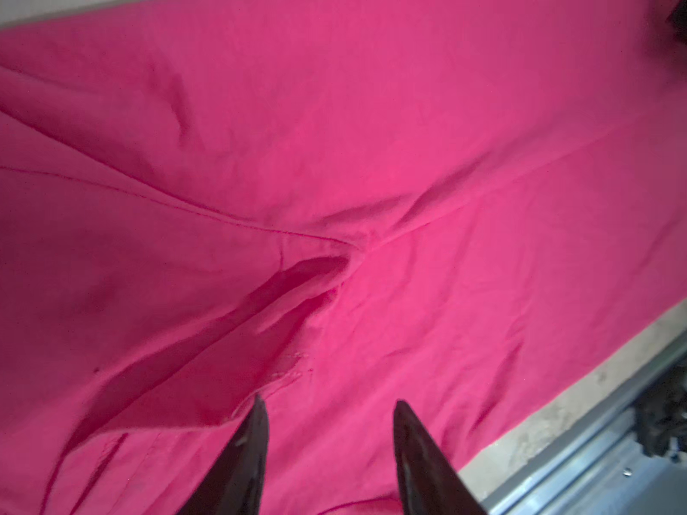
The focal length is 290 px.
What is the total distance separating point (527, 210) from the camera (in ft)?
0.690

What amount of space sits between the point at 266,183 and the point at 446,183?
0.353 feet

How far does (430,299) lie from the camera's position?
189 millimetres

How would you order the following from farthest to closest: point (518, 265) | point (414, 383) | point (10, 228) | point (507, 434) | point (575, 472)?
point (575, 472) → point (507, 434) → point (518, 265) → point (414, 383) → point (10, 228)

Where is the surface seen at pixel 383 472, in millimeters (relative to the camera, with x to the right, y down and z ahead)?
(26, 134, 197)

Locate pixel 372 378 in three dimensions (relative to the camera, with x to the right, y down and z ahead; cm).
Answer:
(1.8, 7.0, 18.2)

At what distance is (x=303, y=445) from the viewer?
17.1 centimetres

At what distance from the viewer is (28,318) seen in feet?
0.366

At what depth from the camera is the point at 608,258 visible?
258 mm

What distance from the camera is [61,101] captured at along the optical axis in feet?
0.338

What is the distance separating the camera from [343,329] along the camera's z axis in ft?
0.552

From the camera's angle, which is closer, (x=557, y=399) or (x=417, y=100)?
(x=417, y=100)

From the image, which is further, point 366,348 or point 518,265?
point 518,265

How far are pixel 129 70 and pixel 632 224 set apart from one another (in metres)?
0.374

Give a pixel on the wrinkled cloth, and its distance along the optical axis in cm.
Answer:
[424, 156], 16.8 cm

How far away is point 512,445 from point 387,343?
160mm

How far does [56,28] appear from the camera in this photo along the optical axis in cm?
10.0
